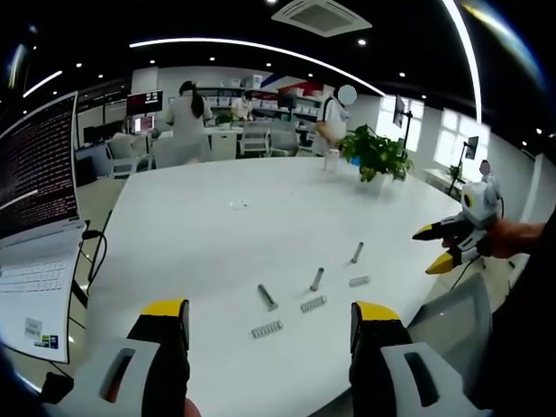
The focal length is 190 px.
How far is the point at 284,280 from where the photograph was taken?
381 millimetres

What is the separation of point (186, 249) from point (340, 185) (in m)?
0.812

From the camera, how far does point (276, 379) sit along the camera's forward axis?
194mm

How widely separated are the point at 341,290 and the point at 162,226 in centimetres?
50.8

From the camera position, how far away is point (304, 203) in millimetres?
712

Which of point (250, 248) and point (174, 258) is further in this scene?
point (250, 248)

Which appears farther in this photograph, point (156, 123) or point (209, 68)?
point (209, 68)

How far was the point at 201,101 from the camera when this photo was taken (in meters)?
2.030

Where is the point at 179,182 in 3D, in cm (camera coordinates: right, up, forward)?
(-45.1, 12.4, 79.2)

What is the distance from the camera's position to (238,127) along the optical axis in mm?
3415

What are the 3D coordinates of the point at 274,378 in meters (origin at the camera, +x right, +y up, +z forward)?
(-0.003, -0.248, 0.196)

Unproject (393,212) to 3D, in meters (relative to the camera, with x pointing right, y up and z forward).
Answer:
(0.525, -0.011, 0.755)

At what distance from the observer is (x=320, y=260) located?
1.460ft

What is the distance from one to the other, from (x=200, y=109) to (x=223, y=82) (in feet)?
11.960

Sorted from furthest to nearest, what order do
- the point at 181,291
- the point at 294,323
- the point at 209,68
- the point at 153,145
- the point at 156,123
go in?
the point at 209,68
the point at 156,123
the point at 153,145
the point at 181,291
the point at 294,323

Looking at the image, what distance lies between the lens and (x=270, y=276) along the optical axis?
1.272 feet

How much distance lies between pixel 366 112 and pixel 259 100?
3518 millimetres

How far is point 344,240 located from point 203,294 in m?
0.407

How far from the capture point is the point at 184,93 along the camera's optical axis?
189.6 cm

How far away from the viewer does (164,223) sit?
503 mm

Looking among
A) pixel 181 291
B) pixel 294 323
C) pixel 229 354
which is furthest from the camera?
pixel 181 291

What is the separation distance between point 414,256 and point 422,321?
9.70 inches

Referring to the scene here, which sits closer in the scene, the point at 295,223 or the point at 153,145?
the point at 295,223
